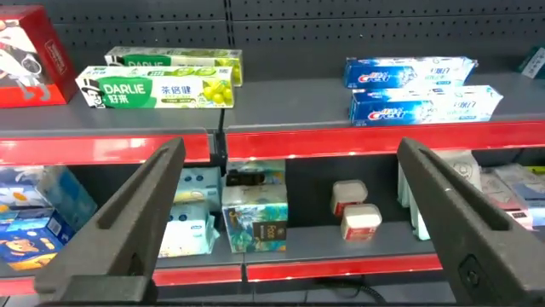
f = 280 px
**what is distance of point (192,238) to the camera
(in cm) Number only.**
62.6

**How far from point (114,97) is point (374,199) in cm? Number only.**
69.9

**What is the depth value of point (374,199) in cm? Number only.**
81.3

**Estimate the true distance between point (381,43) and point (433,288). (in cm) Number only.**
88.8

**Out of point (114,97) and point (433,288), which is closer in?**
point (114,97)

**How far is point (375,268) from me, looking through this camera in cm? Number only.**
68.4

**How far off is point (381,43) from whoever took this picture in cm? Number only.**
60.4

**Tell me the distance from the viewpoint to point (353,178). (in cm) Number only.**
79.1

